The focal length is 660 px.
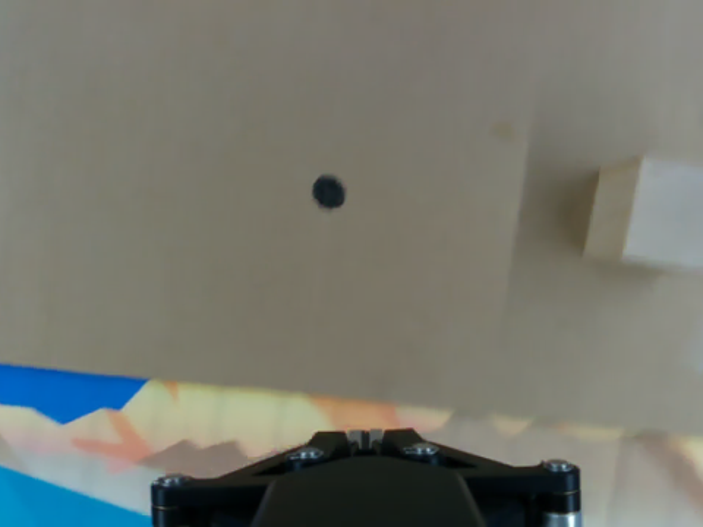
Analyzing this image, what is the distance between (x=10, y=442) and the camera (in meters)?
0.443

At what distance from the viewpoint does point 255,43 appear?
1.435 ft

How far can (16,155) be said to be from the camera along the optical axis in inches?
17.14

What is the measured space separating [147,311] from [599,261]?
0.304 m

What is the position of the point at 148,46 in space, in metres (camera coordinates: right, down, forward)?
(-0.131, -0.141, 0.436)

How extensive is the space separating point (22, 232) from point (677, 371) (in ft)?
1.464

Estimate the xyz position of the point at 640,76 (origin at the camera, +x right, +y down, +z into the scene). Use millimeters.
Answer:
(195, -126, 444)

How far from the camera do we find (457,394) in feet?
1.462

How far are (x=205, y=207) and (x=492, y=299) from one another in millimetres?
201

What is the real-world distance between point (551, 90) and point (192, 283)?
271mm

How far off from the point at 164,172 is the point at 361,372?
18.5 cm

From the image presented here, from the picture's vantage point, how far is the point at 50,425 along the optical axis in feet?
1.453

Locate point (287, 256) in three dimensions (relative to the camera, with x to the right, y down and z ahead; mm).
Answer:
(-42, -4, 440)

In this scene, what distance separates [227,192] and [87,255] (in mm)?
100

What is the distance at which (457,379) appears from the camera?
445mm

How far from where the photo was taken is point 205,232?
439 millimetres

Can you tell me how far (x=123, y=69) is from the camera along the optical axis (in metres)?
0.436

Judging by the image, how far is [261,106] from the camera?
438 millimetres
